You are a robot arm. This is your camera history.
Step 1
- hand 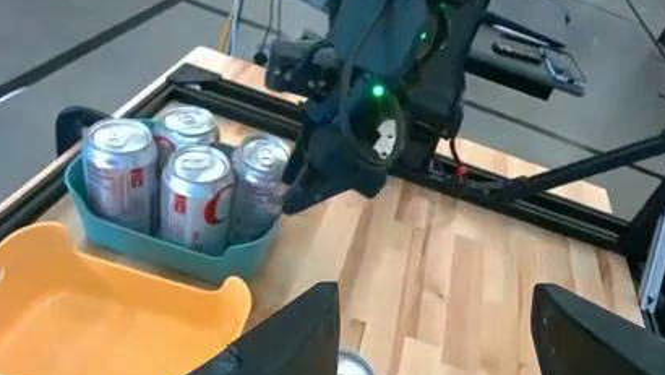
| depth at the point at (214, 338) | 502 millimetres |
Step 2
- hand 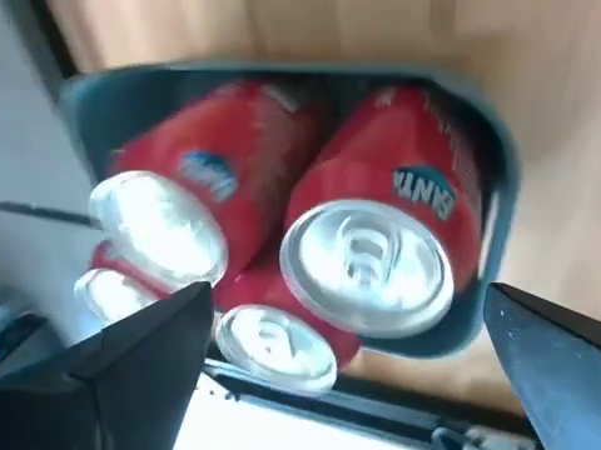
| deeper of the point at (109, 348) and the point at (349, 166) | the point at (349, 166) |
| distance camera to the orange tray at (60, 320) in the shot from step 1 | 490 millimetres |
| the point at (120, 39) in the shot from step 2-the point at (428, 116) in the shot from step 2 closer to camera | the point at (428, 116) in the shot from step 2 |
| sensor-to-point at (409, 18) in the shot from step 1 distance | 355 millimetres |
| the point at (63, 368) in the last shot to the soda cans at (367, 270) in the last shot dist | 87 millimetres |
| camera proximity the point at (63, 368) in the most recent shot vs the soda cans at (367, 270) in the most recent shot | the point at (63, 368) in the most recent shot |
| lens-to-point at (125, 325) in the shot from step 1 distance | 500 millimetres |
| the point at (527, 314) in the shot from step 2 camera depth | 86 millimetres |
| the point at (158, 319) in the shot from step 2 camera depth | 81 millimetres |
